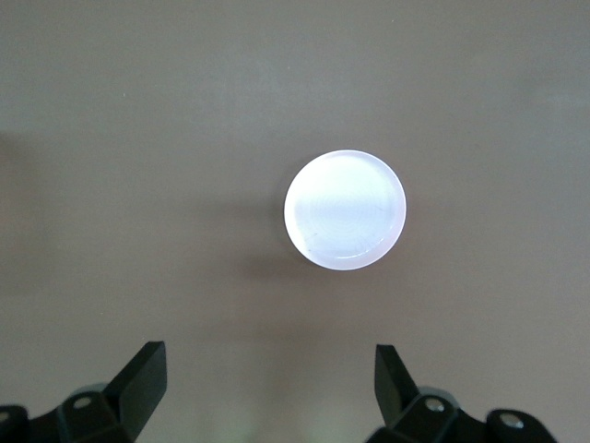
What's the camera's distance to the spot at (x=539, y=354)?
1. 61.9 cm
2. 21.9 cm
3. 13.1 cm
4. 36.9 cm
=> 1
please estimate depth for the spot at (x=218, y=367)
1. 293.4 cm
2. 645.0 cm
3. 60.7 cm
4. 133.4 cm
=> 3
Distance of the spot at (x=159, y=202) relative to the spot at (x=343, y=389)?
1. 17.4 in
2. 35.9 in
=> 1
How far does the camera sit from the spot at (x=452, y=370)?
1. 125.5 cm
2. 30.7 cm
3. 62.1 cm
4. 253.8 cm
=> 3
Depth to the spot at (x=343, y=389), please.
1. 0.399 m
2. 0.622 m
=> 2
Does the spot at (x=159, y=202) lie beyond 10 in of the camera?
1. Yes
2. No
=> 1
